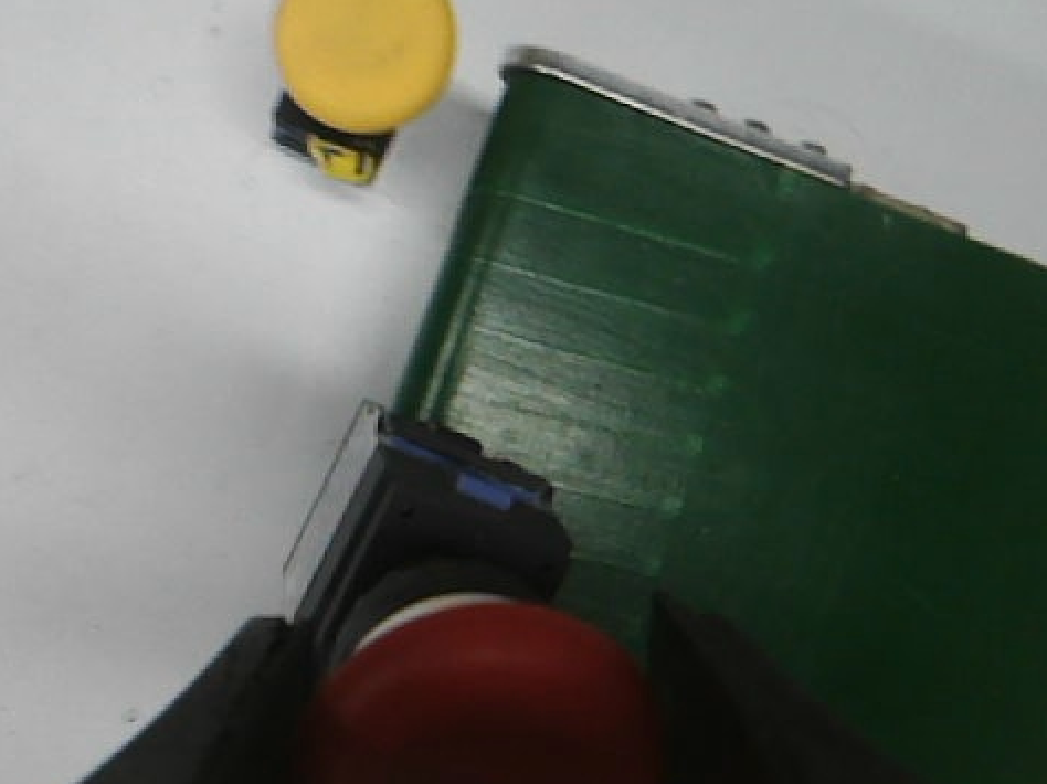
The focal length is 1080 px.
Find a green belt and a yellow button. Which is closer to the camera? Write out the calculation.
Green belt: pixel (829, 513), depth ≈ 25.4 cm
Yellow button: pixel (361, 49), depth ≈ 22.4 cm
Depths: 22.4 < 25.4
Answer: yellow button
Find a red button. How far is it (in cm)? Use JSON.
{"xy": [480, 774], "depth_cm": 10.4}
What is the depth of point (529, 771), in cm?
10.5
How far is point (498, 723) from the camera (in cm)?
10.3
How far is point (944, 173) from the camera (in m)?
0.323
